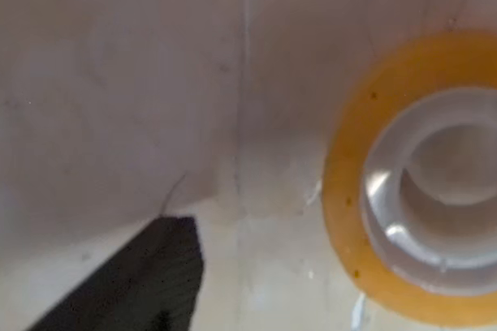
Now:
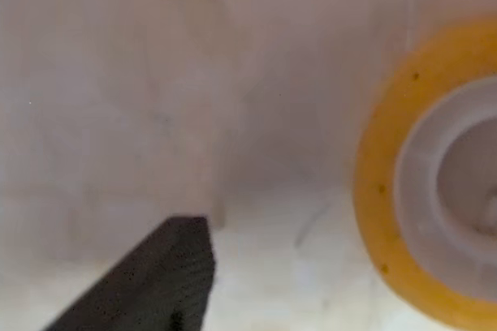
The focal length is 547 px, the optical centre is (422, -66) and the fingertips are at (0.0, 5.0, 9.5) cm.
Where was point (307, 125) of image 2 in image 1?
[157, 94]
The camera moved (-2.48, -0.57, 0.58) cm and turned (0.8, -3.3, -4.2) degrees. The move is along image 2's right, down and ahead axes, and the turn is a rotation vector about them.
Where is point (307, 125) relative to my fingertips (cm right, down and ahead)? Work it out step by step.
Match in image 1: (157, 94)
Lens distortion: small
Corrected for the turn = (157, 94) rotated by (-0.8, 3.3, 4.2) degrees = (183, 80)
Disparity in x = 183 - 307 = -124 px
Pixels from centre = 183 - 422 = -239 px
Depth = (focal length * move right - pixels from centre * move ahead) / disparity = (547 * (-2.48) - (-239) * 0.58) / (-124) = (-1356.56 - (-138.62)) / (-124) = -1217.94 / (-124) = 9.8 cm
Right of the camera ≈ -2.1 cm
Down from the camera ≈ 3.2 cm
Offset = (right, down, depth) - fingertips = (-2.1, 3.2, 9.8) - (0.0, 5.0, 9.5) = (-2.1, -1.8, 0.3) cm
Between the fingers? maybe
